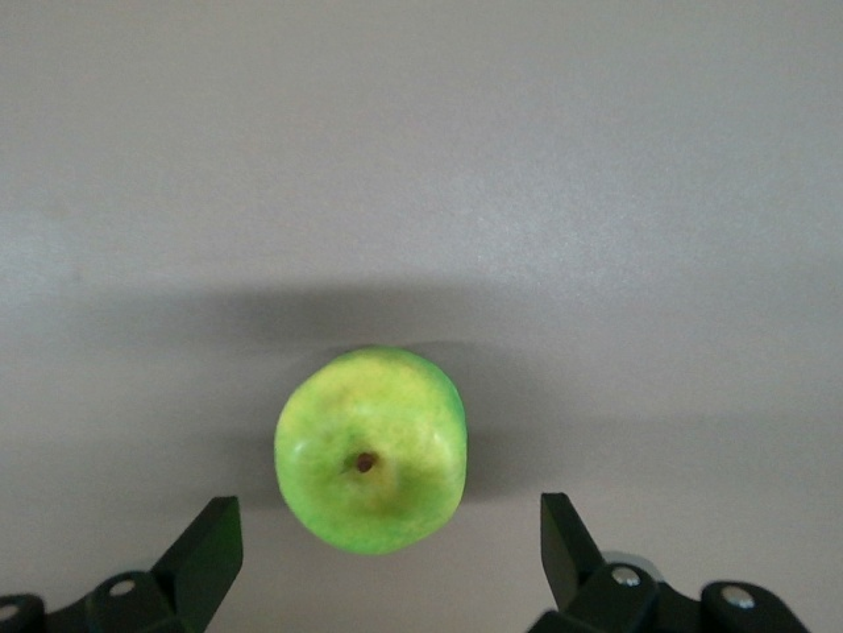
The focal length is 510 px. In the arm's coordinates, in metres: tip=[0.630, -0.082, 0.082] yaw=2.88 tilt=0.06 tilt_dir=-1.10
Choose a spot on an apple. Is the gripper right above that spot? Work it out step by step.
Apple: at (372, 449)
Spot straight below the gripper: (397, 475)
Offset right in the picture ~ -0.010 m
Offset up in the picture ~ 0.009 m
Picture right, in the arm's axes = (cos(yaw), sin(yaw)) = (cos(2.88), sin(2.88)) = (-0.966, 0.259)
Picture up, in the arm's axes = (-sin(yaw), cos(yaw)) = (-0.259, -0.966)
Move = offset right * picture right + offset up * picture up = -0.010 * (-0.966, 0.259) + 0.009 * (-0.259, -0.966) = (0.007, -0.011) m
Target = tip + move = (0.630, -0.082) + (0.007, -0.011) = (0.637, -0.093) m
Distance to move = sqrt(0.007**2 + (-0.011)**2) = 0.013 m
Lined up (within 0.02 m)? 0.013 < 0.02, so yes
